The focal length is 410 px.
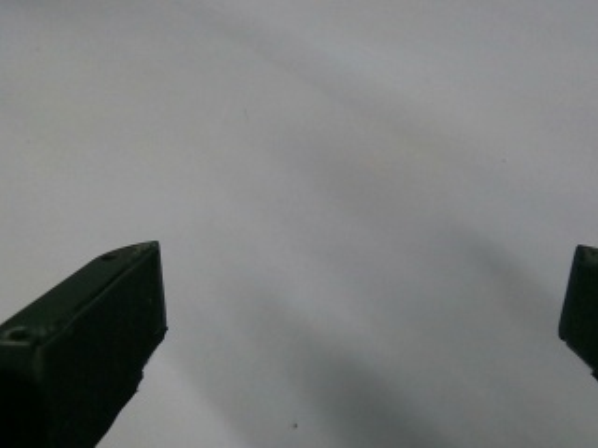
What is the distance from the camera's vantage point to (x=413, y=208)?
16.5cm

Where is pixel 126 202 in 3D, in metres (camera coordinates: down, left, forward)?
(-0.009, 0.076, 0.183)

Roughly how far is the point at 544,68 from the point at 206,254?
18.6 cm

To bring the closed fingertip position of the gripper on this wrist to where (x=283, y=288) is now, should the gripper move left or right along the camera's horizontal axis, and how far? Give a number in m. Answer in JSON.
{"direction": "left", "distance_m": 0.021}

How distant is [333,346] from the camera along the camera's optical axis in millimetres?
141

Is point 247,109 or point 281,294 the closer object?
point 281,294

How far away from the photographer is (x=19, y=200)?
7.51 inches

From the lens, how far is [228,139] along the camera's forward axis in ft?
0.637

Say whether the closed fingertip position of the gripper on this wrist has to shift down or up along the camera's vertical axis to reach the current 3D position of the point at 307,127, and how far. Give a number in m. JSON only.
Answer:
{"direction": "up", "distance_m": 0.052}

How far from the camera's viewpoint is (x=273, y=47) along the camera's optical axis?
22.3cm

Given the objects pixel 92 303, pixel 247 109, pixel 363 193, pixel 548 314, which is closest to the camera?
pixel 92 303

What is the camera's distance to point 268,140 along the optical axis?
19.1 cm

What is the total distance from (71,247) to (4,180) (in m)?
0.058

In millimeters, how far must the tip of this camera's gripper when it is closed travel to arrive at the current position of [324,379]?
52

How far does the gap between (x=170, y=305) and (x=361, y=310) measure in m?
0.072

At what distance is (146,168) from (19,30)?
153 millimetres

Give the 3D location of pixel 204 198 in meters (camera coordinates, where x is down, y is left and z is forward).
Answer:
(-0.011, 0.041, 0.179)

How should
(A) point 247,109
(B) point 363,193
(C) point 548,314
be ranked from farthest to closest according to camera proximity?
(A) point 247,109 > (B) point 363,193 > (C) point 548,314

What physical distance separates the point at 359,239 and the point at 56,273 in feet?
0.403

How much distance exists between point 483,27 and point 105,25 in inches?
8.67

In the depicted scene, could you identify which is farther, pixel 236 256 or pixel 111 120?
pixel 111 120

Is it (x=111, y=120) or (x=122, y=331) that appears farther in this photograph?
(x=111, y=120)

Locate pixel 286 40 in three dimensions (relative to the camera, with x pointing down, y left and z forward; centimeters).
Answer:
(-10.2, 0.6, 22.5)

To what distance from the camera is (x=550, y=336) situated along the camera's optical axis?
13.3 centimetres

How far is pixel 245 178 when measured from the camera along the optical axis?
182 millimetres

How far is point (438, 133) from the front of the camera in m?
0.182

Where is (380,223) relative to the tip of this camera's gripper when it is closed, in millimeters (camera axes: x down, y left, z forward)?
(-7, -18, 51)
